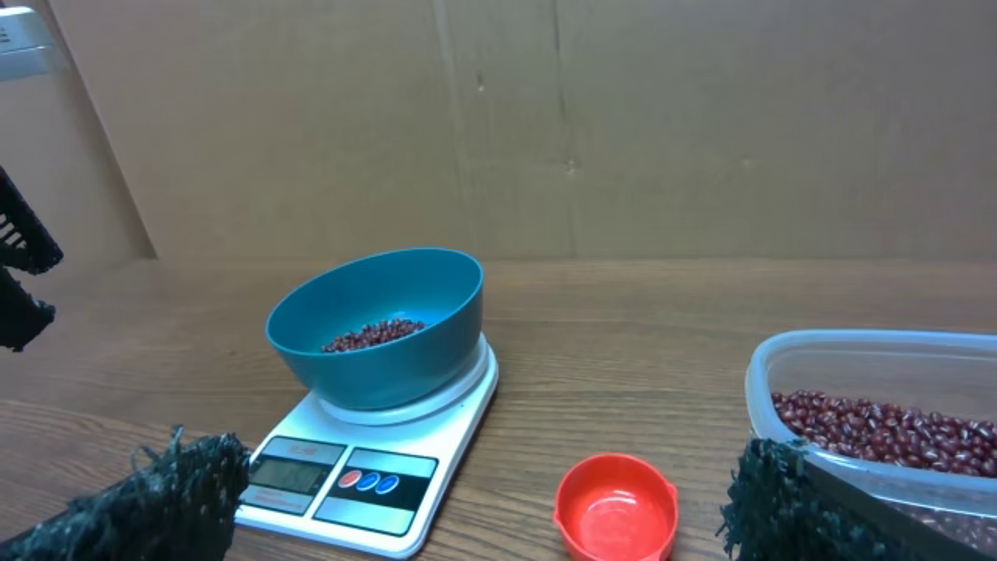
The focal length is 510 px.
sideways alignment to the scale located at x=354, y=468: left 9.6 cm
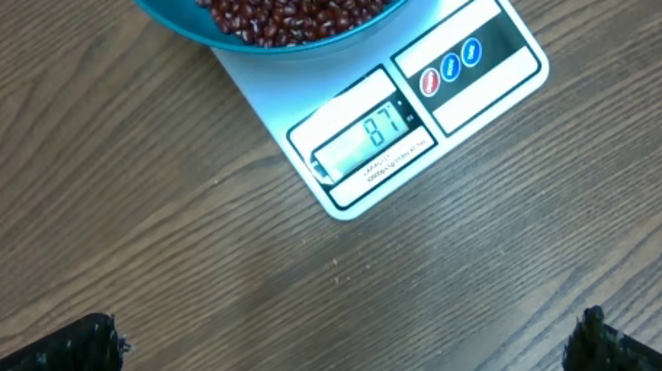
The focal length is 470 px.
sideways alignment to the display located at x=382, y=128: right 1.8 cm
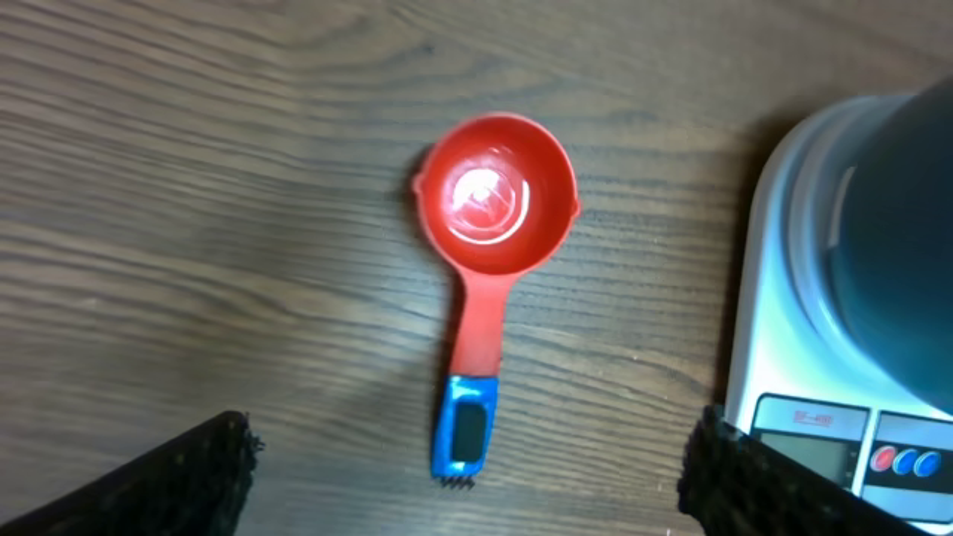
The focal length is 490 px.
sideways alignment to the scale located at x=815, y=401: right 16.3 cm
